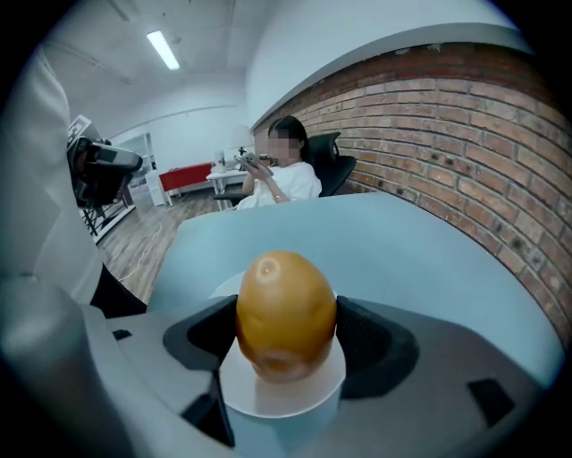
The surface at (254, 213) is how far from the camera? approximately 349 millimetres
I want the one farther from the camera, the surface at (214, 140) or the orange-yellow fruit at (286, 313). the surface at (214, 140)
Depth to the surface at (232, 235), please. approximately 266 millimetres
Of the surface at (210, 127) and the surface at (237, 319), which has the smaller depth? the surface at (237, 319)
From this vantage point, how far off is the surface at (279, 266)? approximately 83 millimetres
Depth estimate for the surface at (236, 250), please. approximately 229 millimetres
